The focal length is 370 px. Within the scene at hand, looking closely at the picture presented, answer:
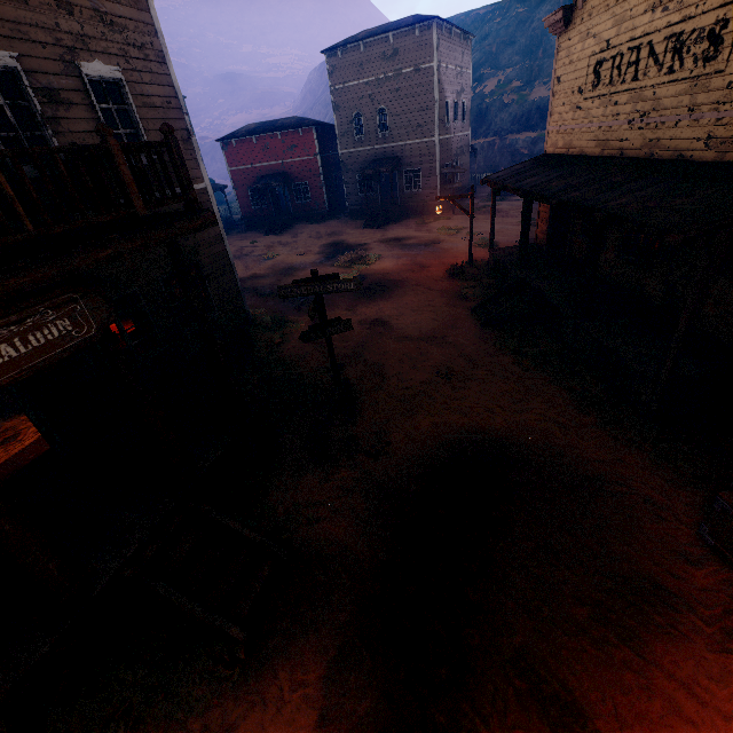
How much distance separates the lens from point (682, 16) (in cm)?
750

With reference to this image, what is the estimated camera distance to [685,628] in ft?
14.5

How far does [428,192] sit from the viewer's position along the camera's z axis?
2705cm

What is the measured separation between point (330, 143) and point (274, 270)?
62.3 ft

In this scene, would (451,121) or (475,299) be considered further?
(451,121)

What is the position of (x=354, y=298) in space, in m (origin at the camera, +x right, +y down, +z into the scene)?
(-0.50, -2.84, 15.30)

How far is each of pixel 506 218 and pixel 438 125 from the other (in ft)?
25.5

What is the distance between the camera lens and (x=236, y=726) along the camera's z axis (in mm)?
4160

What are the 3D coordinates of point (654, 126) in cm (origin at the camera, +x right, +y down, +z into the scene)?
(668, -556, 850)

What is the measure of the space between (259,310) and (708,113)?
46.0 ft

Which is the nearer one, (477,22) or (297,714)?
(297,714)

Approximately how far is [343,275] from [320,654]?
617 inches

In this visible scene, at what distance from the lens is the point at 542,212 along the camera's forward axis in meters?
14.4

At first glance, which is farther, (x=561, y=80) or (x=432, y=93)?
(x=432, y=93)

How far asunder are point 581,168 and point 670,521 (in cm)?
911

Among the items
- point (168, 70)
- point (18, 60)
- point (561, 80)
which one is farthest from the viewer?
point (561, 80)

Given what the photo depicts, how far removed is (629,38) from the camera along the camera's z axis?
8.95 metres

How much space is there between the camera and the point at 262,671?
457 centimetres

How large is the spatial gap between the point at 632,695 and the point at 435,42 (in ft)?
97.6

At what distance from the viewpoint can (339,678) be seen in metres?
4.42

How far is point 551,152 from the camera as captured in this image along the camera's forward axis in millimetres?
13164

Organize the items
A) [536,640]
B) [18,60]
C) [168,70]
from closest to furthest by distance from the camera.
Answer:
[536,640] < [18,60] < [168,70]

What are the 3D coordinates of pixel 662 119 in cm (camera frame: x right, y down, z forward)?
(667, -556, 826)
